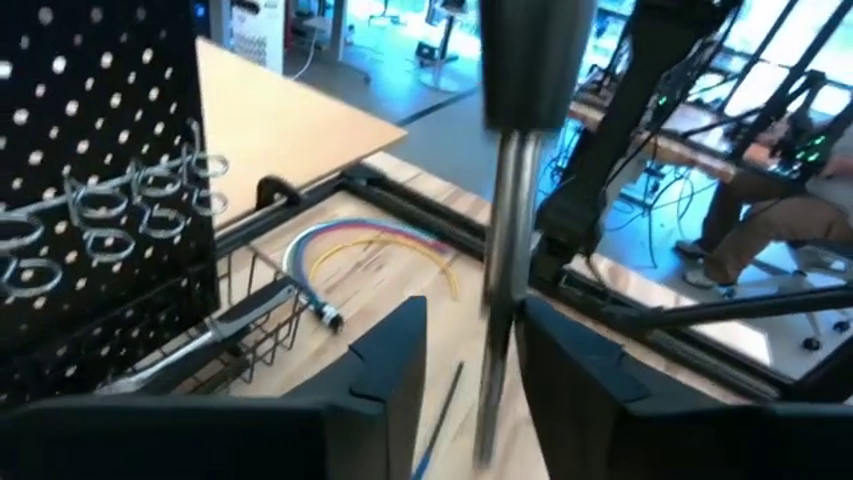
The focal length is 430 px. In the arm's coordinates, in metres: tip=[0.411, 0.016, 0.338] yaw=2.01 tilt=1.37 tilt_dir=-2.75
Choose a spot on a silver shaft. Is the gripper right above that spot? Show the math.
Silver shaft: at (503, 268)
Going straight down, the gripper lands at: (470, 321)
Error right in the picture ≈ 0.001 m
Error up in the picture ≈ -0.002 m
Picture right, in the arm's axes = (cos(yaw), sin(yaw)) = (cos(2.01), sin(2.01)) = (-0.425, 0.905)
Picture up, in the arm's axes = (-sin(yaw), cos(yaw)) = (-0.905, -0.425)
Move = error right × picture right + error up × picture up = 0.001 × (-0.425, 0.905) + (-0.002) × (-0.905, -0.425) = (0.001, 0.002) m
New position = tip + move = (0.411, 0.016) + (0.001, 0.002) = (0.412, 0.018) m
Distance to move = √(0.001² + 0.002²) = 0.002 m
Lined up (within 0.02 m)? 0.002 < 0.02, so yes
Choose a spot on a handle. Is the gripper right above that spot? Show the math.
Handle: at (533, 55)
Going straight down, the gripper lands at: (470, 321)
Error right in the picture ≈ -0.006 m (measured parallel to the ground, though from here the point appears right of the landing spot)
Error up in the picture ≈ 0.005 m
Picture right, in the arm's axes = (cos(yaw), sin(yaw)) = (cos(2.01), sin(2.01)) = (-0.425, 0.905)
Picture up, in the arm's axes = (-sin(yaw), cos(yaw)) = (-0.905, -0.425)
Move = error right × picture right + error up × picture up = -0.006 × (-0.425, 0.905) + 0.005 × (-0.905, -0.425) = (-0.002, -0.008) m
New position = tip + move = (0.411, 0.016) + (-0.002, -0.008) = (0.409, 0.008) m
Distance to move = √((-0.002)² + (-0.008)²) = 0.008 m
Lined up (within 0.02 m)? 0.008 < 0.02, so yes
